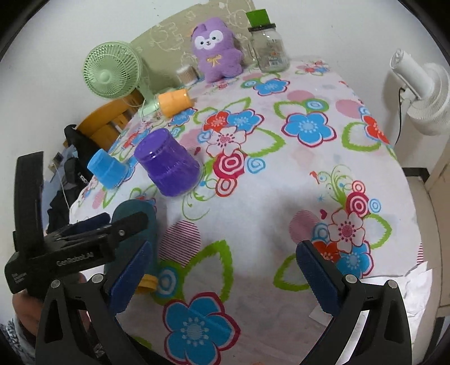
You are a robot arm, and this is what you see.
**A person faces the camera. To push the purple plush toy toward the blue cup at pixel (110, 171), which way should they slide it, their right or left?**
right

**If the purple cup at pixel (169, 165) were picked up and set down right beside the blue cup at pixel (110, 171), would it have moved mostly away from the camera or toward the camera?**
away from the camera

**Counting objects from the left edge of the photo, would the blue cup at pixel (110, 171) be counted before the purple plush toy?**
yes

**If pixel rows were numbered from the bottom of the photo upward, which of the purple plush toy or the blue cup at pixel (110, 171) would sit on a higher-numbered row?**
the purple plush toy

